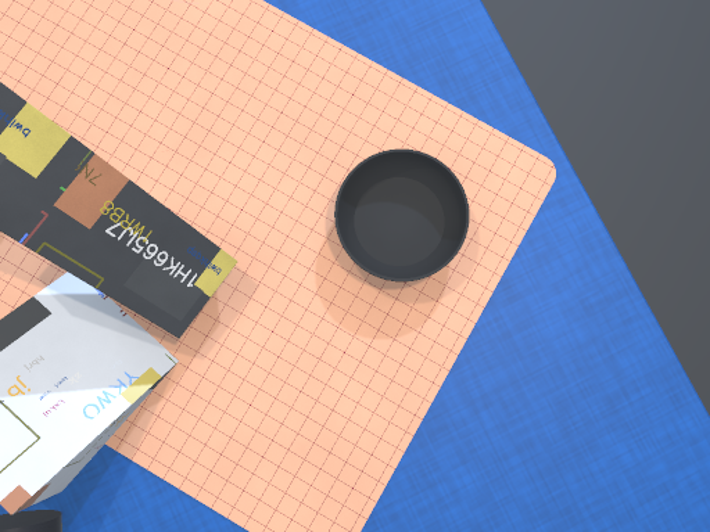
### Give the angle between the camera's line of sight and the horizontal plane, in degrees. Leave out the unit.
82

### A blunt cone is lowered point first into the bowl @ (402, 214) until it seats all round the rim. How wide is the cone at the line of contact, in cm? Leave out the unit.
9.1

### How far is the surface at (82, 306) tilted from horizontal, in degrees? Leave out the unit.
31

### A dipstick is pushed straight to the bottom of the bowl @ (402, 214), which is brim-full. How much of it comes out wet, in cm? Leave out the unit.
2.5

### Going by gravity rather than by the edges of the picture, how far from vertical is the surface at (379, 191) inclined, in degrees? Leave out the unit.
89

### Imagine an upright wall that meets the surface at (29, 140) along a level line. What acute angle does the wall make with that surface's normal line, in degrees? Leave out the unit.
44

